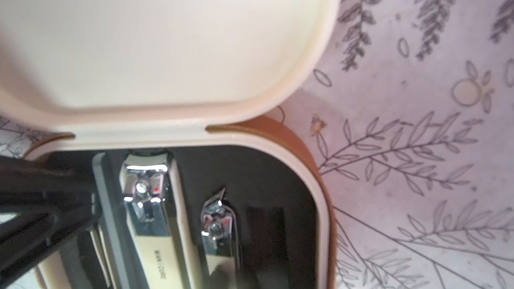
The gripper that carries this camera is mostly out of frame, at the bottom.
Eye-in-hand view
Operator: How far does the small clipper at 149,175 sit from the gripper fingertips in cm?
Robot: About 5 centimetres.
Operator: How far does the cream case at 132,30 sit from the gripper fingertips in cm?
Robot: About 9 centimetres.
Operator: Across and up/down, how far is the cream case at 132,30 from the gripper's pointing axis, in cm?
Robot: Left 3 centimetres, up 8 centimetres.
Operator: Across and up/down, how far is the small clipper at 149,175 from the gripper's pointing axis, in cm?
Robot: Left 3 centimetres, up 4 centimetres.
